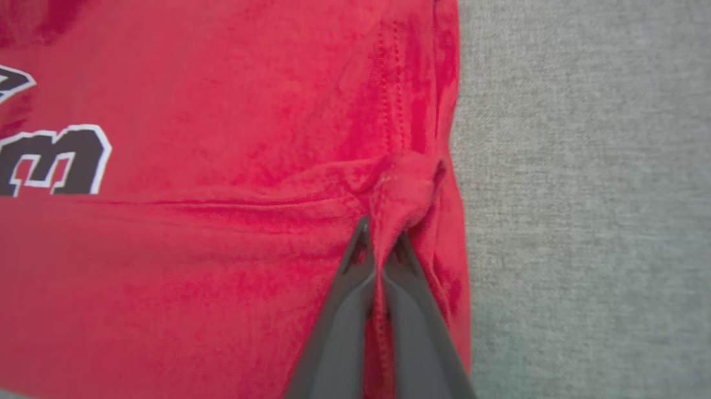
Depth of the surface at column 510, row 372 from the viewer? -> 8.2cm.
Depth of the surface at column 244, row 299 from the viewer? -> 10.9cm.
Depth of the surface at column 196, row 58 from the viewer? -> 14.0cm.
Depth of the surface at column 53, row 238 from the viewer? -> 13.3cm.
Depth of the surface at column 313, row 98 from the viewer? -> 12.0cm.
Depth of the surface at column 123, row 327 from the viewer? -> 11.7cm.
